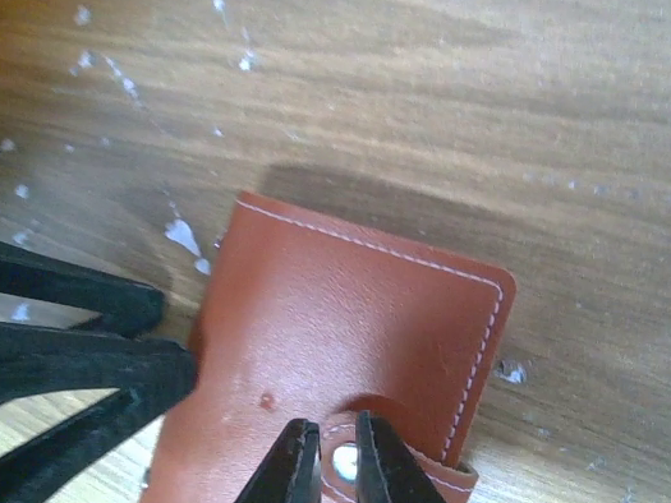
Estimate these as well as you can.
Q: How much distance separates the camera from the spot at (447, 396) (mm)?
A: Approx. 110 millimeters.
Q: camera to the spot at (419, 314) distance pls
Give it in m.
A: Approx. 0.113 meters.
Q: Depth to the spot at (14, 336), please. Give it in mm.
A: Approx. 97 millimeters.
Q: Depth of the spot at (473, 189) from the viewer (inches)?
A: Approx. 5.0 inches.
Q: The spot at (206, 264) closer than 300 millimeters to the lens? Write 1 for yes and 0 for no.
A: 1
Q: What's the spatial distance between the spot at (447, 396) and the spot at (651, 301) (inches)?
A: Approx. 2.1 inches.
